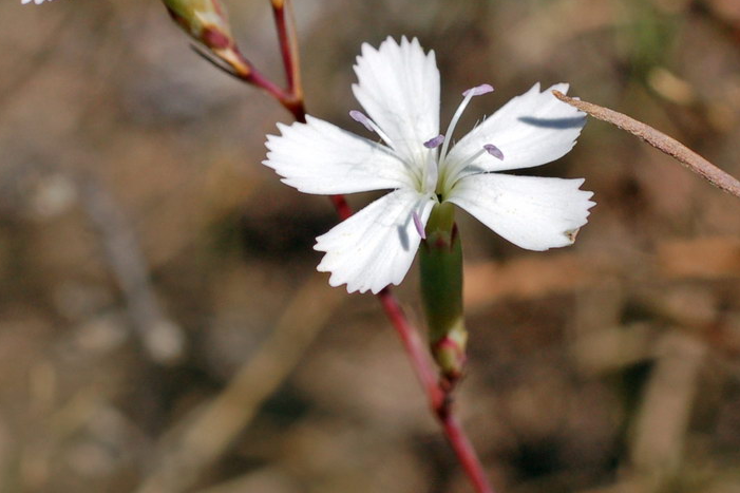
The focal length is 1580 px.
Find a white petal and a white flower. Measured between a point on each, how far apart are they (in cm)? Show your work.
White petal: at (525, 208), depth ~ 10.2 cm
White flower: at (429, 165), depth ~ 10.6 cm
Difference in the image plane ~ 0.7 cm
Depth difference = 10.6 - 10.2 = 0.4 cm
Straight-line distance = sqrt(difference in the image plane**2 + depth difference**2) = sqrt(0.7**2 + 0.4**2) = 0.8 cm
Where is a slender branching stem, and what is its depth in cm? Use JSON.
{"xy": [450, 427], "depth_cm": 10.7}
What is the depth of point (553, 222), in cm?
10.0
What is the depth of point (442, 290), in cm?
10.3
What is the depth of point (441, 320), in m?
0.104
